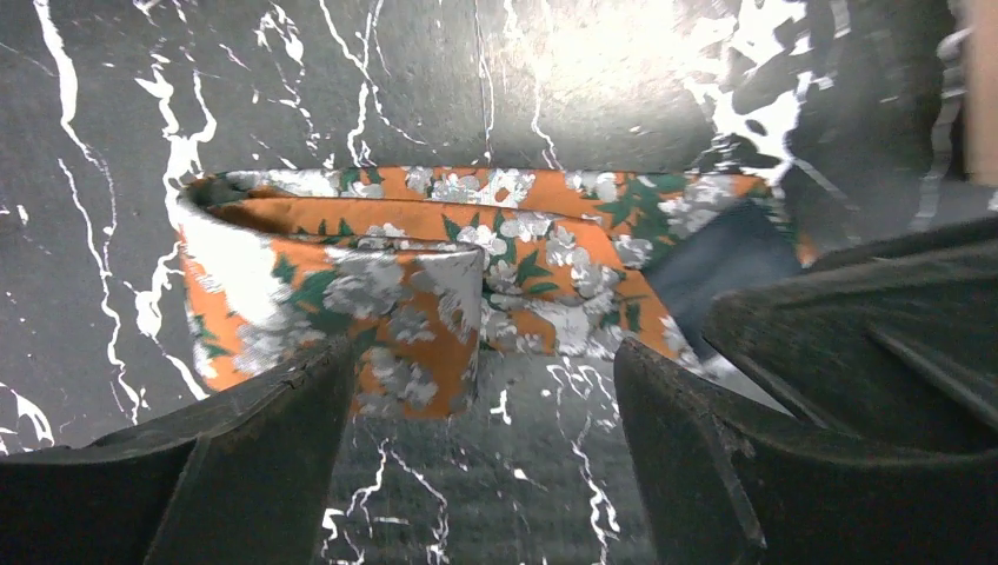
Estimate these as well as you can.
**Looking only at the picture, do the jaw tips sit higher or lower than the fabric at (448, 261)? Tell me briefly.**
In the picture, the jaw tips appear lower than the fabric at (448, 261).

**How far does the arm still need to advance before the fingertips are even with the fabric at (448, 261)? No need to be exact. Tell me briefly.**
Around 2 cm forward.

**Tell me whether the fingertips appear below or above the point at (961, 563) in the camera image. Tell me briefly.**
In the camera image, the fingertips are above the point at (961, 563).

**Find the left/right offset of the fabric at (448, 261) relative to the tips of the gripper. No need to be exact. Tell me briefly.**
Close to 1 cm left.

